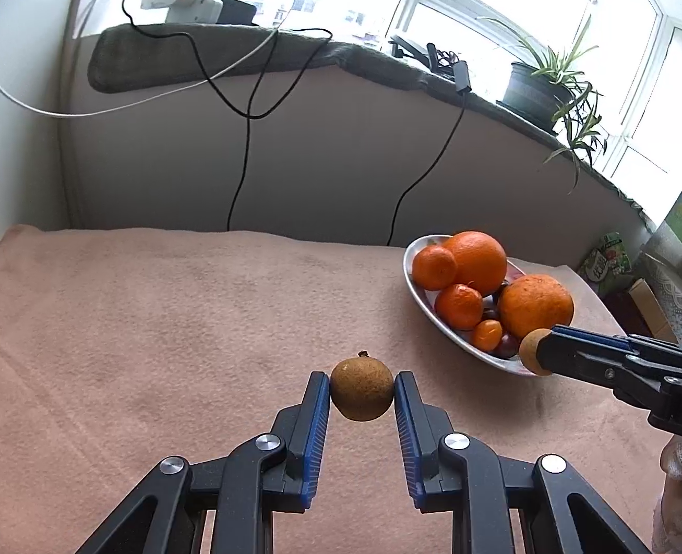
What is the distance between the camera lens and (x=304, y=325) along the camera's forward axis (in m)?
0.225

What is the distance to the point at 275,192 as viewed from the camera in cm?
40.7

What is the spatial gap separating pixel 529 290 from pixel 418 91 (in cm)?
29.1

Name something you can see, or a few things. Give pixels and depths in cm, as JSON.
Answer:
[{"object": "potted plant", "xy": [551, 88], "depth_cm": 41.2}, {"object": "brown longan", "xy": [361, 389], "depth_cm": 11.2}, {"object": "pink cloth", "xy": [160, 328], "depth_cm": 18.7}]

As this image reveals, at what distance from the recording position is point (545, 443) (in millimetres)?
187

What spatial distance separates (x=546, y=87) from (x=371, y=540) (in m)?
0.692

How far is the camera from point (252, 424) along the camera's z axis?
0.525 ft

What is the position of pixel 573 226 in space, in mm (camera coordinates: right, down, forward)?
(561, -134, 625)

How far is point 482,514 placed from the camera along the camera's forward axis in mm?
47

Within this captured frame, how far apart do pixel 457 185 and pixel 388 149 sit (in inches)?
5.53

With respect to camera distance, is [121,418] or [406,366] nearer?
[121,418]

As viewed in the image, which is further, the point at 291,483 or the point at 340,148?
the point at 340,148

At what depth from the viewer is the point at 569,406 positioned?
223mm

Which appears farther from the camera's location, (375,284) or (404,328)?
(375,284)

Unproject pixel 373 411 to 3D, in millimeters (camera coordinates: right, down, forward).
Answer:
(12, 51, 114)

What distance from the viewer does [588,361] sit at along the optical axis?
0.105 m

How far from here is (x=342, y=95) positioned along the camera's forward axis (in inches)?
13.65

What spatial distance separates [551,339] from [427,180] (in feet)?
1.235
